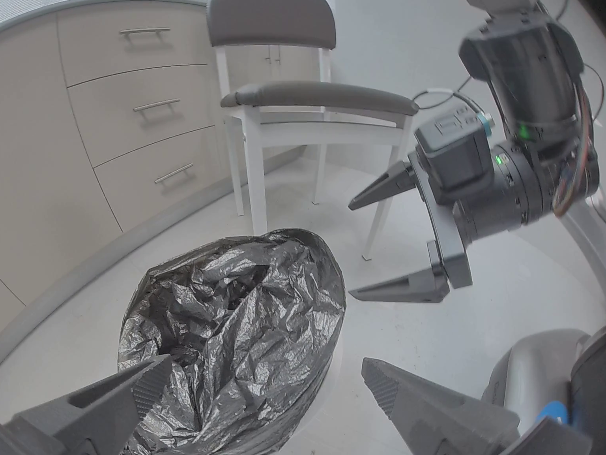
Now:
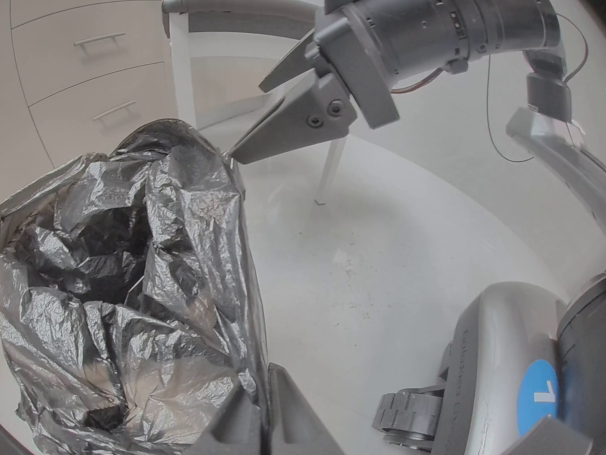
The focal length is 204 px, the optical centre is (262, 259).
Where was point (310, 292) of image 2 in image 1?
[364, 348]
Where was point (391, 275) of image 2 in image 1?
[435, 326]
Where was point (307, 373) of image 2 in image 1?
[363, 421]
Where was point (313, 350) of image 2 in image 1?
[368, 401]
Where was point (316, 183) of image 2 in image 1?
[362, 238]
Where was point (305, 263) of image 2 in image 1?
[359, 320]
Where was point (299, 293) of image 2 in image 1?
[355, 349]
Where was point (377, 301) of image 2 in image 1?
[423, 353]
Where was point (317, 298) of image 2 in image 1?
[371, 353]
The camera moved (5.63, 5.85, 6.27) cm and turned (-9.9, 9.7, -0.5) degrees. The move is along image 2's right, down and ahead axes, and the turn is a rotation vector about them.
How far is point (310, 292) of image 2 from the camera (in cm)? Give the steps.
Same point in image 1: (364, 348)
Lens distortion: too large to triangulate
Depth ≈ 39.8 cm
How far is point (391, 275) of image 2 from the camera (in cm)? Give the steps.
Same point in image 1: (435, 326)
Lens distortion: too large to triangulate
Depth ≈ 44.3 cm
